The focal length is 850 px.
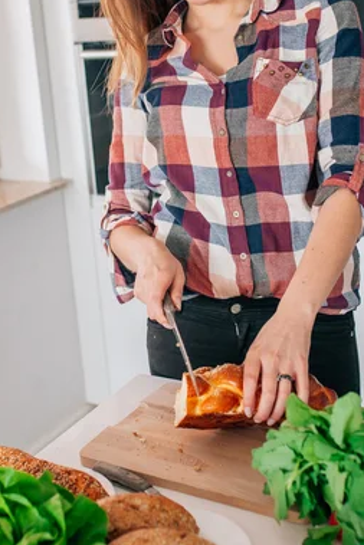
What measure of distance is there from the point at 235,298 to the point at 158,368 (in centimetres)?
21

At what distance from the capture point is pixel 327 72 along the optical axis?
4.31 feet

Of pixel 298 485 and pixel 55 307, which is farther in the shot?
pixel 55 307

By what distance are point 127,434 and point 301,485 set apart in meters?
0.35

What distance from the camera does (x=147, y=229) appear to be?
152 centimetres

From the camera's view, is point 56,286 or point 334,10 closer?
point 334,10

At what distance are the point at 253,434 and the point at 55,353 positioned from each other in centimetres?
156

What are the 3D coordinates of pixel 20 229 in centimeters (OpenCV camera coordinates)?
(-47, -13, 247)

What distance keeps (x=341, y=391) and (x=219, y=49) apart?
0.63 metres

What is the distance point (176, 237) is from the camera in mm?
1502

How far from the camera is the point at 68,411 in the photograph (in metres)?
2.75

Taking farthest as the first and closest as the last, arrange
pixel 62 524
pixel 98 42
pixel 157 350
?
pixel 98 42 → pixel 157 350 → pixel 62 524

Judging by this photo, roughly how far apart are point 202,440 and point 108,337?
60.0 inches

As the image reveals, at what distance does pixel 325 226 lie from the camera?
4.07 feet

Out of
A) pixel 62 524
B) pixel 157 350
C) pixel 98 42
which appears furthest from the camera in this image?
pixel 98 42

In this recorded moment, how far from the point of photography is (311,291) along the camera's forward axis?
3.90ft

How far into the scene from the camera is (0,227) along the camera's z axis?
2.40 meters

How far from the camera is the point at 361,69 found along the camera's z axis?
4.26 ft

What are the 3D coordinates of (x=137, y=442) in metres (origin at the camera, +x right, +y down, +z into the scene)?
(-0.06, 0.24, 1.19)

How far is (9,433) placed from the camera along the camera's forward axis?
8.24ft

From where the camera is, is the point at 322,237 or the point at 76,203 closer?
the point at 322,237

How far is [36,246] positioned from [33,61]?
54cm

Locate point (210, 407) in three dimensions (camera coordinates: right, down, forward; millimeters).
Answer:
(39, 182, 1154)
